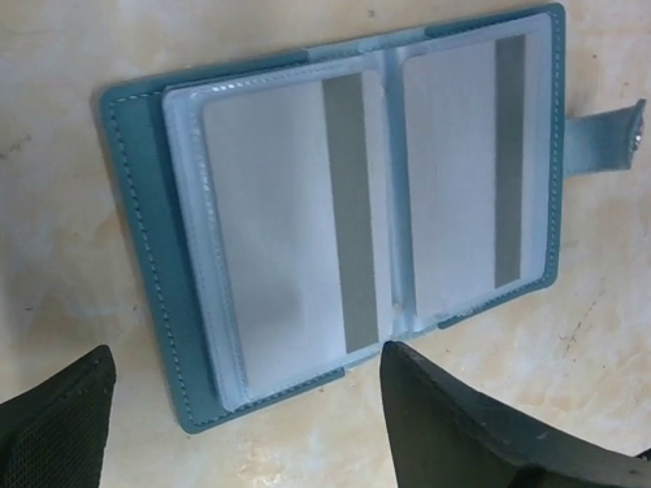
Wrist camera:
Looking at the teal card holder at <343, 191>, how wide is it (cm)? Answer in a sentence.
The teal card holder at <343, 191> is roughly 10.2 centimetres across.
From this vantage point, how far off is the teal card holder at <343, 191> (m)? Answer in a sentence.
Measured from the camera, the teal card holder at <343, 191> is 0.166 metres away.
